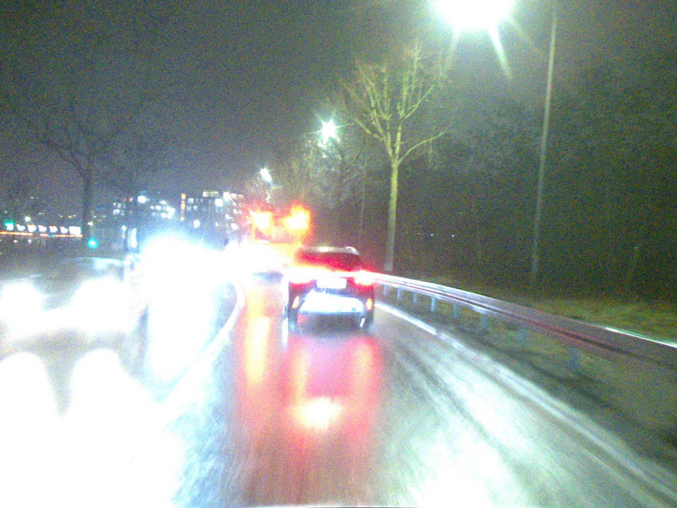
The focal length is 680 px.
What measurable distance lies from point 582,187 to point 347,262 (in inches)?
922

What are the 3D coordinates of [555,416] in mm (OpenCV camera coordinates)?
(2053, 1465, 6402)

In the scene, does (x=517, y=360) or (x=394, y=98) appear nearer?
(x=517, y=360)

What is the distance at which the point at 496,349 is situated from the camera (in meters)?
9.90

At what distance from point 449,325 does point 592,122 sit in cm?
2615

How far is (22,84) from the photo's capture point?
21.7 metres

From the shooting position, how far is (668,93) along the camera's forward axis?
32.3 m

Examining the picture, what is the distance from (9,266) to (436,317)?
17.6 metres

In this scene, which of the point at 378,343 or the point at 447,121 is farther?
the point at 447,121

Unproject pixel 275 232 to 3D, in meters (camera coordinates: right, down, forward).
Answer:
(-2.99, -0.97, 32.37)

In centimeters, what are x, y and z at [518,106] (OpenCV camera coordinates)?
(1147, -894, 4304)

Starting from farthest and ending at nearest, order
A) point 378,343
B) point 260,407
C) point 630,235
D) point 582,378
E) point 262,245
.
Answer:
point 630,235
point 262,245
point 378,343
point 582,378
point 260,407

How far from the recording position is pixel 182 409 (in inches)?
257

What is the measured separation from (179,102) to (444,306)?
46.4ft

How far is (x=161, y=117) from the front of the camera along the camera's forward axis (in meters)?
24.3

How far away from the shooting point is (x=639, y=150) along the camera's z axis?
2984cm

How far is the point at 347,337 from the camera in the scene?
40.4ft

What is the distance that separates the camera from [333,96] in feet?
76.5

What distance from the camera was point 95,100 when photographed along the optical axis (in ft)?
75.2

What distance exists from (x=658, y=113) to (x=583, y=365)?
27247 mm

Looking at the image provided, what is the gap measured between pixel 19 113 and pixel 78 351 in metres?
13.3

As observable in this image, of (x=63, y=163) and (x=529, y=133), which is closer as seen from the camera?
(x=63, y=163)

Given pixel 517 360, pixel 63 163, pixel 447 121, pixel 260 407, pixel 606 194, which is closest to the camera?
pixel 260 407
